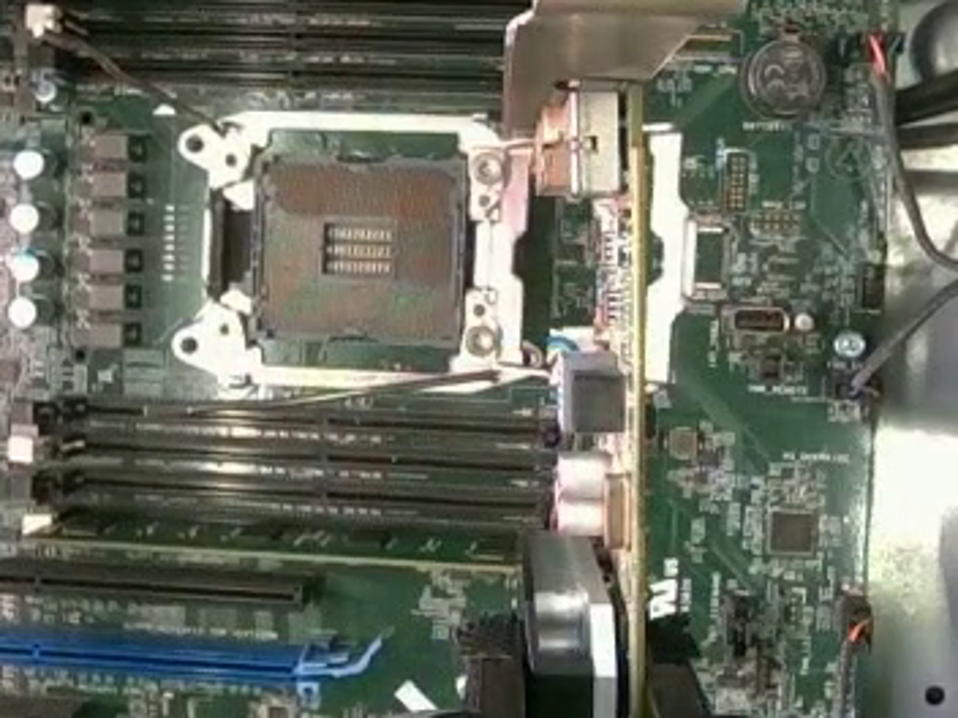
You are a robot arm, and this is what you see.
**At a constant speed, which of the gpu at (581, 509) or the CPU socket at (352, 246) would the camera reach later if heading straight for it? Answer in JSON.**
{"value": "the CPU socket"}

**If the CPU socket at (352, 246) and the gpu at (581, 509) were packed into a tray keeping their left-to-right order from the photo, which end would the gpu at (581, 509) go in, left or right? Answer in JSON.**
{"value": "right"}

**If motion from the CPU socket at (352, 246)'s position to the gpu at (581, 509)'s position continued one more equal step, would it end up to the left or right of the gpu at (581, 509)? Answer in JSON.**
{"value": "right"}

